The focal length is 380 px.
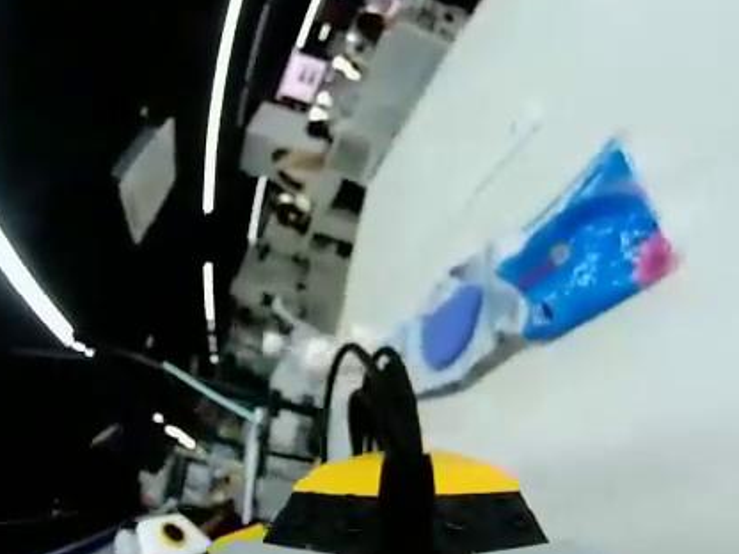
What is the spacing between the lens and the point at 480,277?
0.336m

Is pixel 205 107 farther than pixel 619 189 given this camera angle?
Yes

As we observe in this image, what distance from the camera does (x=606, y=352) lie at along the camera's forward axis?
0.184m

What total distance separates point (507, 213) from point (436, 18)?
2.740 meters

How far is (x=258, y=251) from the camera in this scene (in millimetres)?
5044

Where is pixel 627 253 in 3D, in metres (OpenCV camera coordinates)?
(0.147, -0.015, 0.179)

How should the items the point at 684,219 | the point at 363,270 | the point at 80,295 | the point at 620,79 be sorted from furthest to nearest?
the point at 80,295, the point at 363,270, the point at 620,79, the point at 684,219

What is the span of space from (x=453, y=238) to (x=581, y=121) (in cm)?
22.1

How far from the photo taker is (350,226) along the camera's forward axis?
4.451 m

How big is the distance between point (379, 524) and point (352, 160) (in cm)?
298.2

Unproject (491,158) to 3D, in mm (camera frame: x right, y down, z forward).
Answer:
(141, -140, 413)

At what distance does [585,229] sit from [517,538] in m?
0.203

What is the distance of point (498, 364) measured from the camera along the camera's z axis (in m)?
0.285

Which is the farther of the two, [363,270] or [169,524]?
[363,270]

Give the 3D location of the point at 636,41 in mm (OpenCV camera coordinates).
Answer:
(210, -194, 202)

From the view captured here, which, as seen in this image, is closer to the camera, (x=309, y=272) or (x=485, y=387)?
(x=485, y=387)

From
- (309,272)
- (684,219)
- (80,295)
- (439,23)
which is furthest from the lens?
(309,272)

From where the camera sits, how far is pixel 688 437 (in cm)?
11.4

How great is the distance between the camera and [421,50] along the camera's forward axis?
36.36 inches

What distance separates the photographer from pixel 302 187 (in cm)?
345.2

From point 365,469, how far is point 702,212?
202mm

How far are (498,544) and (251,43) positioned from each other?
17.376 ft

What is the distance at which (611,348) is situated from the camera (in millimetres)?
181
